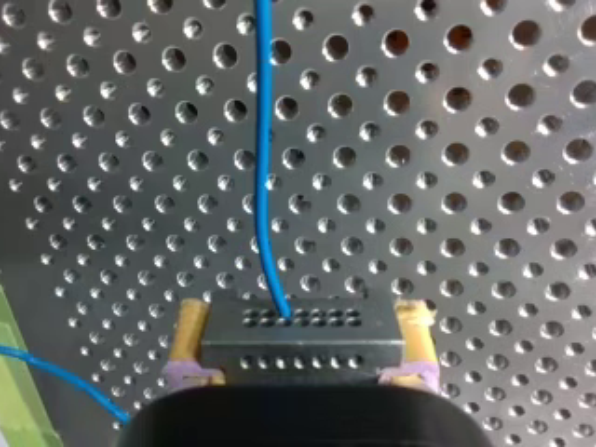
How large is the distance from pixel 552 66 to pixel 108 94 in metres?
0.161

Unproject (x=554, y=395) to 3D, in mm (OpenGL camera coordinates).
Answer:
(115, -77, -250)

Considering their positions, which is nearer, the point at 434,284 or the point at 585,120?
the point at 585,120

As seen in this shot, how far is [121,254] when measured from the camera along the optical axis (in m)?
0.261

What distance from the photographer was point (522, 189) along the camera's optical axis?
0.669 ft

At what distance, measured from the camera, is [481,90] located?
0.622 ft

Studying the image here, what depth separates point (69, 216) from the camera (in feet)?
0.840

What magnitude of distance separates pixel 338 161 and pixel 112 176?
3.82 inches

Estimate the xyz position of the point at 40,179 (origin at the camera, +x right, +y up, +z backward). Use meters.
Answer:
(-0.114, 0.019, -0.249)

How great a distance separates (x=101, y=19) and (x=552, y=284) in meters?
0.198

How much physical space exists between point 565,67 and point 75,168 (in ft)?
0.632

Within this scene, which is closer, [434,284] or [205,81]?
[205,81]

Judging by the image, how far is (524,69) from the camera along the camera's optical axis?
18.4 cm

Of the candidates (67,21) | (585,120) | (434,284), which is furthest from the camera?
(434,284)

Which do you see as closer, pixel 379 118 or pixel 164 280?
pixel 379 118

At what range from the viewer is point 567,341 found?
234 mm

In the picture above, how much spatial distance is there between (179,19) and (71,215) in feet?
0.350

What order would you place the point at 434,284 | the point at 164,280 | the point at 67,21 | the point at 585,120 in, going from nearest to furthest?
the point at 585,120
the point at 67,21
the point at 434,284
the point at 164,280

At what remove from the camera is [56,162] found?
0.242 m

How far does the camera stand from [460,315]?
238mm

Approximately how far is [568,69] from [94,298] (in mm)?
230

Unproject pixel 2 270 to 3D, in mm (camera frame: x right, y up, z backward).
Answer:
(-149, -24, -284)

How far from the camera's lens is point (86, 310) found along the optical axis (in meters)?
0.288
